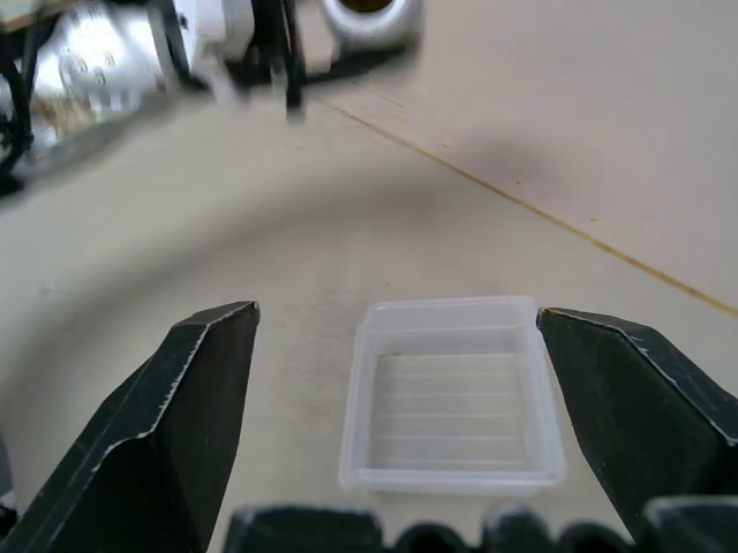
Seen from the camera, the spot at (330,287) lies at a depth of 13.6 inches.
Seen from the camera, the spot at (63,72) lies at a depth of 9.7 inches.
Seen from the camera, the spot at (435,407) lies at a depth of 10.8 inches.
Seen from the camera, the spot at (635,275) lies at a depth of 12.1 inches.
